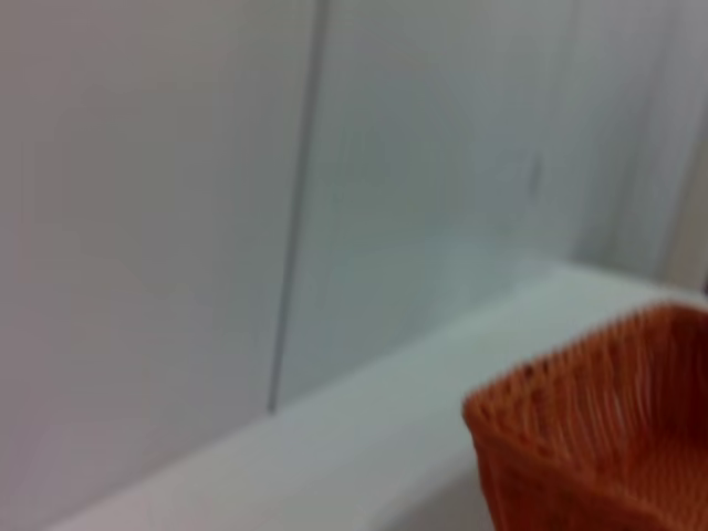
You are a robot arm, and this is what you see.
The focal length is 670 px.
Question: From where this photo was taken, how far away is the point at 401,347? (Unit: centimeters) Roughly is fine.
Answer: 67 cm

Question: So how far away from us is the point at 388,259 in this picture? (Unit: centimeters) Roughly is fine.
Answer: 61 cm

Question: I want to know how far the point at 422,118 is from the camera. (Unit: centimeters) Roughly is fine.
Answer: 56 cm

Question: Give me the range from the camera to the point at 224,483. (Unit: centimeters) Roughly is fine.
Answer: 45 cm

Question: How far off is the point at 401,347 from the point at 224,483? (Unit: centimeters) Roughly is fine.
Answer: 26 cm

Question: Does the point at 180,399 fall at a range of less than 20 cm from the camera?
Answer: No

